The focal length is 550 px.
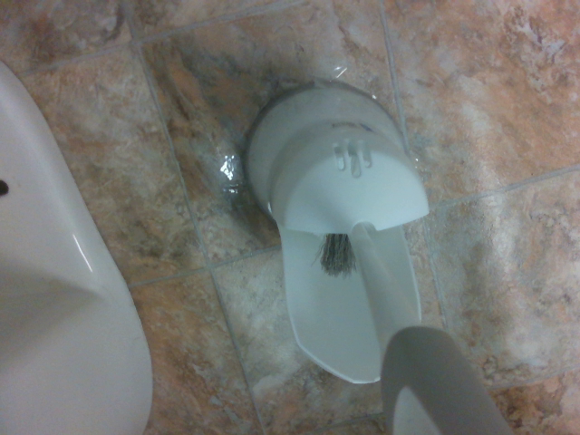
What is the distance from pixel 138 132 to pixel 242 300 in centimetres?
18.5

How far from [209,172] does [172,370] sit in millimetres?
212

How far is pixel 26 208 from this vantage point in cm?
46.0

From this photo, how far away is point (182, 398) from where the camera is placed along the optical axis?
0.569 metres

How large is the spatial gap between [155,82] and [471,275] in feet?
1.117

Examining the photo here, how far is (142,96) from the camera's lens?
1.510 feet

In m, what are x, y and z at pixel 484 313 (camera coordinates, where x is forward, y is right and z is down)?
(0.548, 0.191, 0.101)

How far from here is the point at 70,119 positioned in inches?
18.26

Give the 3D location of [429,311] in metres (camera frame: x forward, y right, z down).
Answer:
(0.546, 0.137, 0.099)

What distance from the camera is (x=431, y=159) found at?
1.609 feet

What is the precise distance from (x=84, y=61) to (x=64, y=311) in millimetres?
200

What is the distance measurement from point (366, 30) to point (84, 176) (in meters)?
0.269

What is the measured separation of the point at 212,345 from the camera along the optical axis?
0.548 m

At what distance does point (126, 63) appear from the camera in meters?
0.451

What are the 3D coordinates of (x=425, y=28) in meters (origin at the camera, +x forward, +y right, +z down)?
(0.451, 0.110, -0.149)

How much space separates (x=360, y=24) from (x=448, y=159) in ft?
0.463

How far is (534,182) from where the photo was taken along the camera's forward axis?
19.77 inches

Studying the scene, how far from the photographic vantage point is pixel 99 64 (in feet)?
1.476
